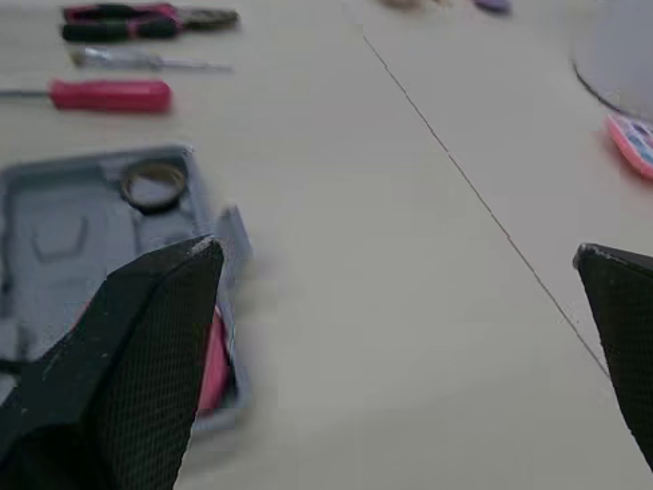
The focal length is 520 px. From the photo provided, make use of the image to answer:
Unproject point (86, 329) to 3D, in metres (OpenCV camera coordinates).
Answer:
(-0.029, 0.010, 0.066)

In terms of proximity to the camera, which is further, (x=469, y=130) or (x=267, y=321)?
(x=469, y=130)

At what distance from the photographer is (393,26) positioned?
0.554 m

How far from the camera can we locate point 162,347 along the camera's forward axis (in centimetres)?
7.3

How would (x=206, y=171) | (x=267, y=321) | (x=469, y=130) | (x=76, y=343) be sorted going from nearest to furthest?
(x=76, y=343), (x=267, y=321), (x=206, y=171), (x=469, y=130)

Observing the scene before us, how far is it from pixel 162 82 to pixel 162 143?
51 millimetres

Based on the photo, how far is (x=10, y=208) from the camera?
32.6 cm

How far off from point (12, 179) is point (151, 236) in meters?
0.095

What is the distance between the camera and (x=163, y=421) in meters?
0.074

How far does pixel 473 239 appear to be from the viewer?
36.6 cm

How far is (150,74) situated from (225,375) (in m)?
0.292

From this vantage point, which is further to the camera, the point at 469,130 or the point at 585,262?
the point at 469,130

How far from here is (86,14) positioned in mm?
471

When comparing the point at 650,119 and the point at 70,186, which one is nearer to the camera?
the point at 70,186

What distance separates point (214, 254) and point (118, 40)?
437 mm

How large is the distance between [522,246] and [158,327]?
0.339 metres

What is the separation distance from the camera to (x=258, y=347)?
0.939 feet

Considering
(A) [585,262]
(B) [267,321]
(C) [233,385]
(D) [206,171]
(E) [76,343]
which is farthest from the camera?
(D) [206,171]

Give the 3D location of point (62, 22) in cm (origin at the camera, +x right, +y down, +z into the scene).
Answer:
(-24.2, -20.5, 48.3)

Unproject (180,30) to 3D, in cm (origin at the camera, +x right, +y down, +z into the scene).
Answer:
(-13.5, -19.9, 48.2)

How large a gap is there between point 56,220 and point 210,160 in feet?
0.353

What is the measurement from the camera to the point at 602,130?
478 mm

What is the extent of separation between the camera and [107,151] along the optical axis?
37.8cm
